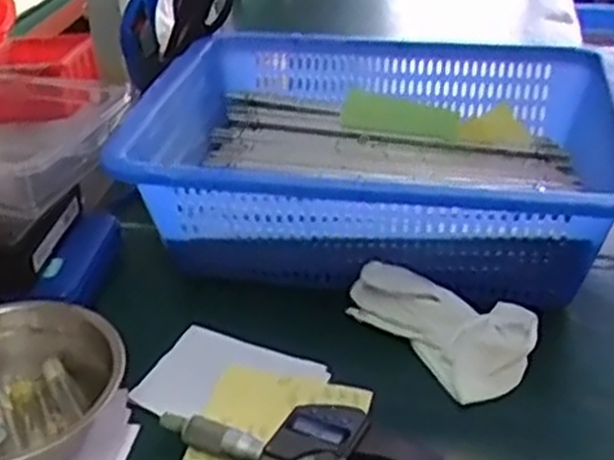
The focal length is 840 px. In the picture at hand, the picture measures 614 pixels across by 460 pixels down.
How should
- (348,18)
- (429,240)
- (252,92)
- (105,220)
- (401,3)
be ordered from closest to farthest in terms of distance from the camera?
(429,240)
(105,220)
(252,92)
(401,3)
(348,18)

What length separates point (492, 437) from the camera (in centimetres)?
48.5

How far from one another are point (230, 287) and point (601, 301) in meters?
0.25

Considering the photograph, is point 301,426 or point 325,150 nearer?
point 301,426

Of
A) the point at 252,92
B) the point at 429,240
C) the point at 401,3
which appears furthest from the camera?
the point at 401,3

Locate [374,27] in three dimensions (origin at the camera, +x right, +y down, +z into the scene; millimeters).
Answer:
(212, -633, 2650)

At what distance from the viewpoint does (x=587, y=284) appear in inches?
21.90

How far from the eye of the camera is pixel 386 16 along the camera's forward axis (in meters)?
2.50

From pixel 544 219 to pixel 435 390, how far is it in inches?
4.84

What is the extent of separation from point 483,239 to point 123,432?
246 millimetres

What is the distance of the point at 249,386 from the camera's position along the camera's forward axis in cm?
50.9

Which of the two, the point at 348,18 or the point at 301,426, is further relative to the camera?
the point at 348,18

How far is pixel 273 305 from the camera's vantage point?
1.883 feet

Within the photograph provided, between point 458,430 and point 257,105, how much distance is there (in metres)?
0.34

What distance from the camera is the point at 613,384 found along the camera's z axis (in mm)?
495

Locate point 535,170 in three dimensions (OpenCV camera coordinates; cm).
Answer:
(17.0, -4.4, 62.5)

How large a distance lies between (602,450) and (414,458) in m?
0.12

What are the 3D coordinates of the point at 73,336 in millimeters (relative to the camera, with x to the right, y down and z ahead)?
(-138, 63, 496)

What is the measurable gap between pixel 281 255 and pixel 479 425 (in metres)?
0.17

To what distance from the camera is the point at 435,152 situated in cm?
63.6

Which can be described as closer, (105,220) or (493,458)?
(493,458)

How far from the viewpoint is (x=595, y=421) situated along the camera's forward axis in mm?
484

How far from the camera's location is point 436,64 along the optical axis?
67.2cm
